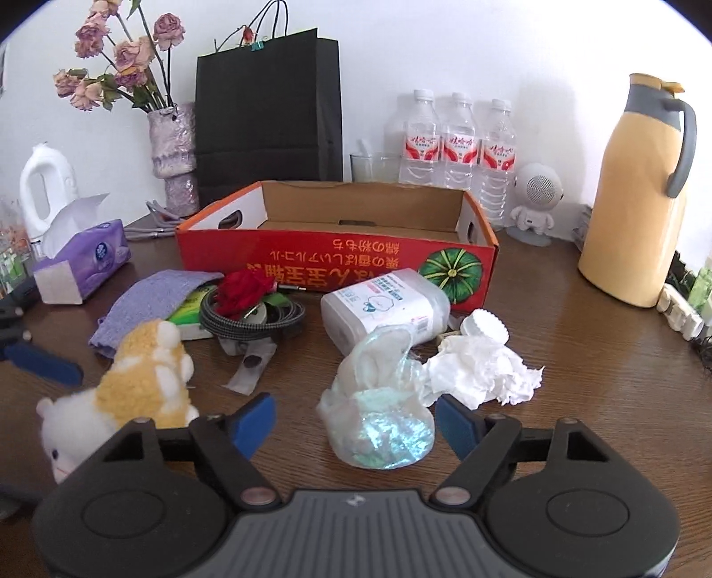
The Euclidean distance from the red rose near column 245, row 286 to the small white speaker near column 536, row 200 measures 448 mm.
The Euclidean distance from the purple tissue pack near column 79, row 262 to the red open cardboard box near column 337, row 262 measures 336 mm.
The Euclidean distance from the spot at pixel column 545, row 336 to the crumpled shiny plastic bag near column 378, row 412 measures 217 mm.
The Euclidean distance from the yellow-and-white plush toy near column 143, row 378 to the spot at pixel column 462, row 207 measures 440 mm.
